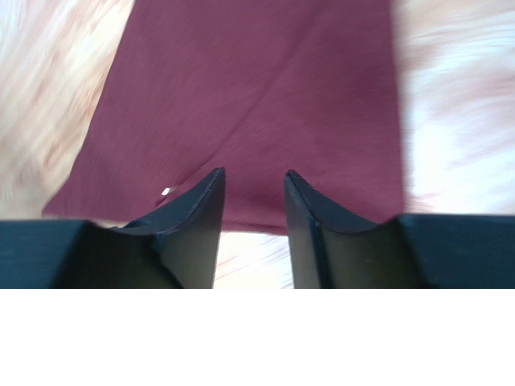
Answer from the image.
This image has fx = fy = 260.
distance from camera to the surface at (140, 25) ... 269 mm.
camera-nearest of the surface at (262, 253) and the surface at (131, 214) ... The surface at (262, 253).
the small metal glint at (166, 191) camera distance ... 294 mm.
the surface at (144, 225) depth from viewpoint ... 68 mm.
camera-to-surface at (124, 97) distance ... 295 mm.
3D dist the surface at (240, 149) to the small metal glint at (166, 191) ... 111 mm.
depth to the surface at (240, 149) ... 246 mm.
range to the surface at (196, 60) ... 250 mm.
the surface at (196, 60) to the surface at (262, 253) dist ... 201 mm.
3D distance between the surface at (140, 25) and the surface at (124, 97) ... 81 mm.
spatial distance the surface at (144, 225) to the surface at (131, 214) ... 293 mm.
